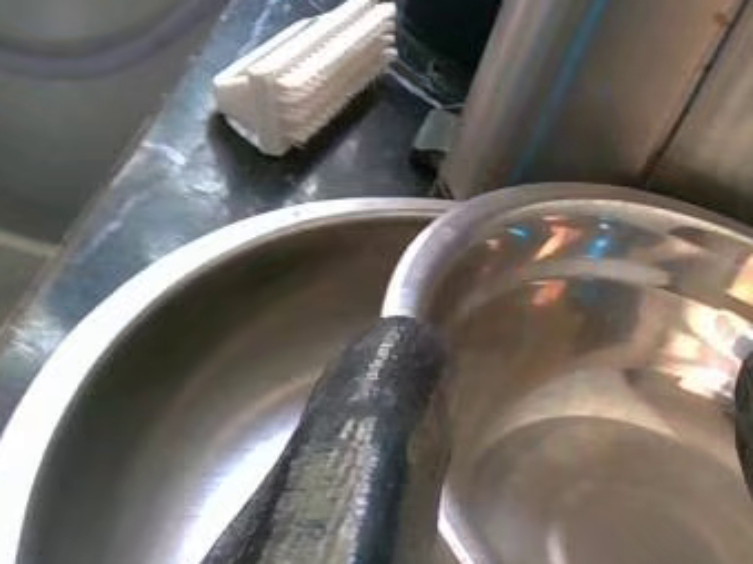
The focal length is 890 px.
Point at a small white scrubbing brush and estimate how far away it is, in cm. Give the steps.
Pixel: (307, 69)
Edges: (282, 30), (346, 106)
Span in the image = sqrt((346 - 282)^2 + (106 - 30)^2) = 99 px
Real span: about 3.0 cm
Depth = focal length * real span / span in the image = 890 * 3.0 / 99 = 27.0 cm
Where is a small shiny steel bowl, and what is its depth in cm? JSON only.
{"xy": [691, 520], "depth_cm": 19.5}
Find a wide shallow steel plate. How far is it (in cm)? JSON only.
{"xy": [116, 478], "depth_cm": 15.0}
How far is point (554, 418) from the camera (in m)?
0.201
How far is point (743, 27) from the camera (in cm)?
21.9
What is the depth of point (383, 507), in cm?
6.5
